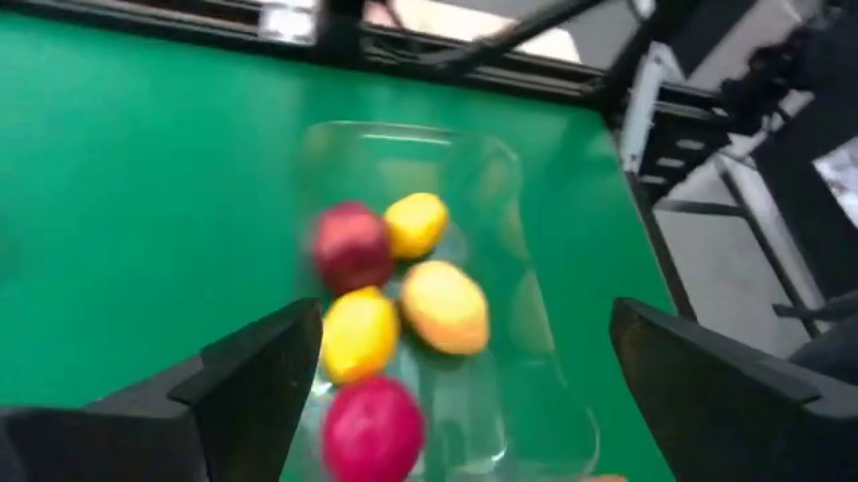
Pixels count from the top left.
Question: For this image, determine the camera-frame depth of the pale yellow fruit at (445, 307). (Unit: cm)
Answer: Somewhere near 32cm.

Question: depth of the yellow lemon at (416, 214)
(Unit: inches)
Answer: Roughly 14in.

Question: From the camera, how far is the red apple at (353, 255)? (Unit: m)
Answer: Its depth is about 0.31m.

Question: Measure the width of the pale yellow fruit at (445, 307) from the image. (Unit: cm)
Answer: Roughly 6cm.

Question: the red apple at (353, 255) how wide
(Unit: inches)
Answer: Approximately 2in.

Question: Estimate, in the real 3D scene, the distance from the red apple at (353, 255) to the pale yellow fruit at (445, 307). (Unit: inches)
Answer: About 3in, straight-line.

